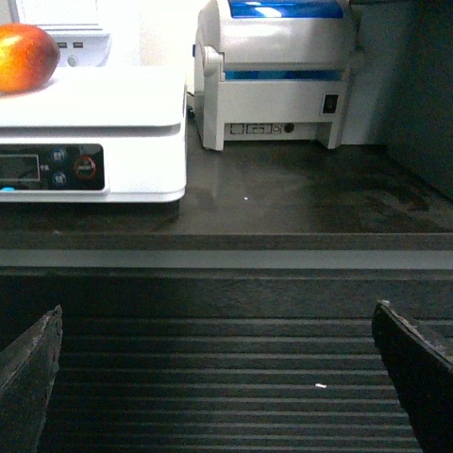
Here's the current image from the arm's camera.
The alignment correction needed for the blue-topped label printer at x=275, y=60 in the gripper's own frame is 93 millimetres right and 26 millimetres up.
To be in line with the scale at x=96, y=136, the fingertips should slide 75 millimetres left.
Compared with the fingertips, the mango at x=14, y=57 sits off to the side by 156 millimetres left.
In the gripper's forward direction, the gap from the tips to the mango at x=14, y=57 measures 287 millimetres.
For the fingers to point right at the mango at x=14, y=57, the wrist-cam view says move up.
